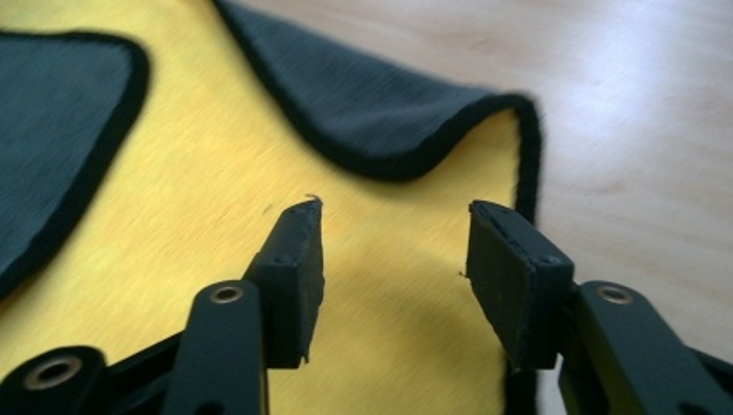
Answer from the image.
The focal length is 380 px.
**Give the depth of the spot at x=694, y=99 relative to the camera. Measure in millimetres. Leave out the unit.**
173

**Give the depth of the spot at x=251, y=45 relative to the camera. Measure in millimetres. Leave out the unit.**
204

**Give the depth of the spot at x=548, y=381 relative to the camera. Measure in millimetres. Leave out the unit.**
94

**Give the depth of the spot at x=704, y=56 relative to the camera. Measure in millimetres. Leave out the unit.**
188

